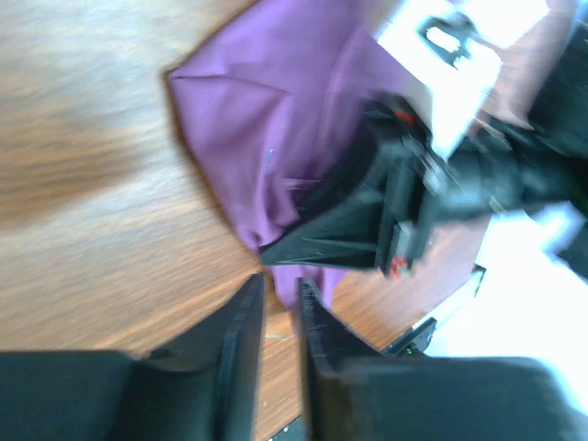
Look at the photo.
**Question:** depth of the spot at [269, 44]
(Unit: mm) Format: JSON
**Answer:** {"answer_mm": 198}

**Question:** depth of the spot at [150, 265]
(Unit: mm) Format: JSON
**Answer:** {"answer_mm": 204}

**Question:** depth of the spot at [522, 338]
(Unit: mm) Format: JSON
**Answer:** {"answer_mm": 707}

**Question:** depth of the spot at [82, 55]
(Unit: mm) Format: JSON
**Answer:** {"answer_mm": 144}

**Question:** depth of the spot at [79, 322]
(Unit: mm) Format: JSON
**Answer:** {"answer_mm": 189}

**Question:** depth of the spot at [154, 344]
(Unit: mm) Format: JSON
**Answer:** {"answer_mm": 231}

